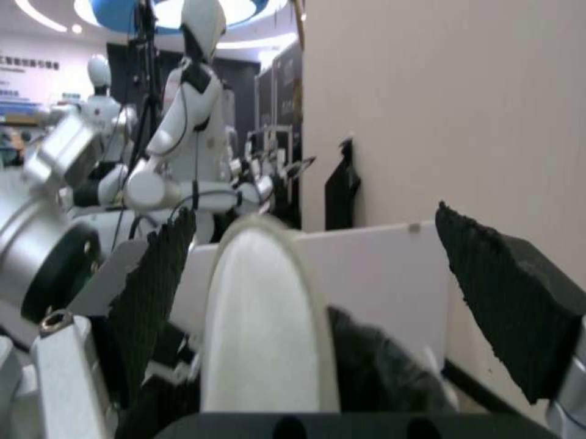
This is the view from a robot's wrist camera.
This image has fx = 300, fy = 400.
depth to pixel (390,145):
123.5 cm.
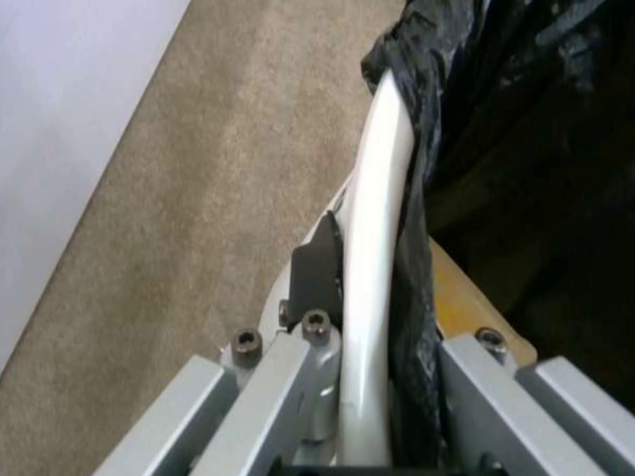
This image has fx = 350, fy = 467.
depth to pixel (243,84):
65.6 cm.
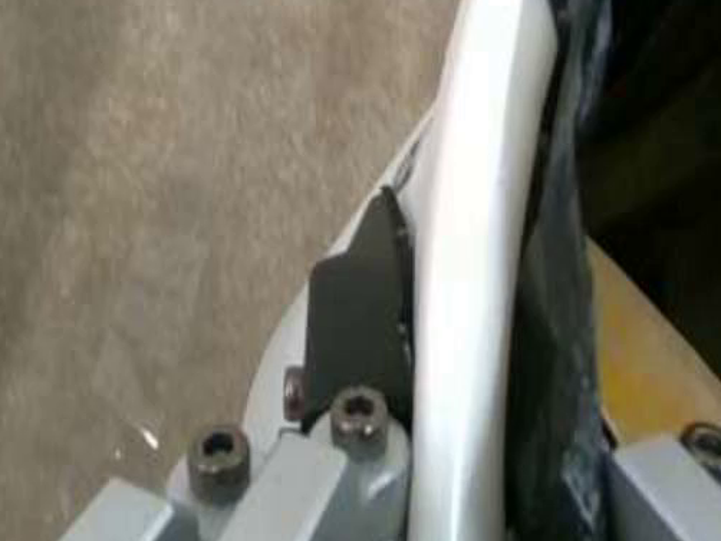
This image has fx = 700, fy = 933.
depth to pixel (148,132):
52.5 cm.
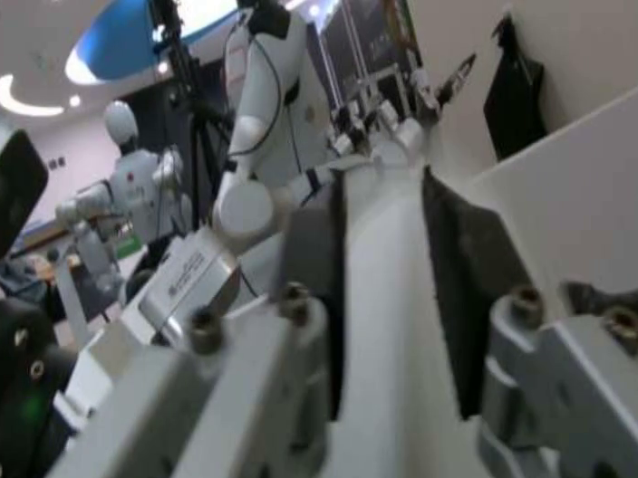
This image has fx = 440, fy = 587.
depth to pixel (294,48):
95.5 cm.
